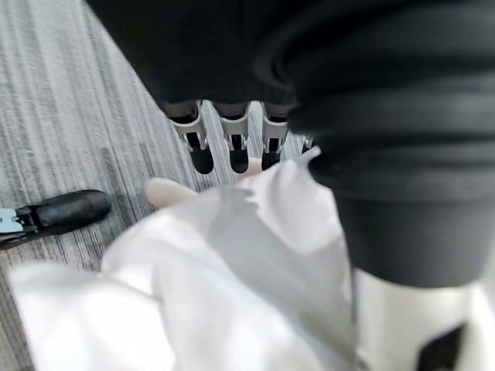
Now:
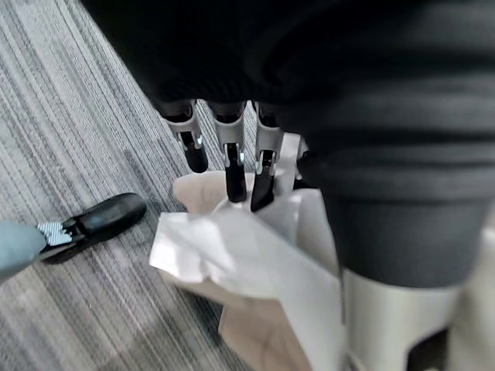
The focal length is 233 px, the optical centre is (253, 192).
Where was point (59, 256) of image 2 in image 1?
[5, 243]
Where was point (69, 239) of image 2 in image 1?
[20, 228]
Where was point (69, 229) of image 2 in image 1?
[22, 217]
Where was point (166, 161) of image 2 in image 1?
[144, 166]
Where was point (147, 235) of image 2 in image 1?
[105, 236]
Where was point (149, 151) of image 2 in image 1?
[129, 153]
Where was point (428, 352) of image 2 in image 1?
on the gripper
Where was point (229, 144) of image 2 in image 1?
moved
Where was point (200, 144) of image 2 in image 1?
moved
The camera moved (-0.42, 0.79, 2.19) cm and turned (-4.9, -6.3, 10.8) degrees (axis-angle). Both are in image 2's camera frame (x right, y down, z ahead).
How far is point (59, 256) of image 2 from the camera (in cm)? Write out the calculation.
In image 1: (5, 243)
Lens distortion: small
Corrected for the turn = (5, 243) rotated by (4.9, 6.3, -10.8) degrees = (68, 256)
Parallax in x = 68 - 59 = 9 px, too small to triangulate
Depth ≈ 44.0 cm
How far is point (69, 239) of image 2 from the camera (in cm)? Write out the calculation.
In image 1: (20, 228)
Lens distortion: small
Corrected for the turn = (20, 228) rotated by (4.9, 6.3, -10.8) degrees = (77, 242)
Parallax in x = 77 - 69 = 8 px, too small to triangulate
Depth ≈ 41.4 cm
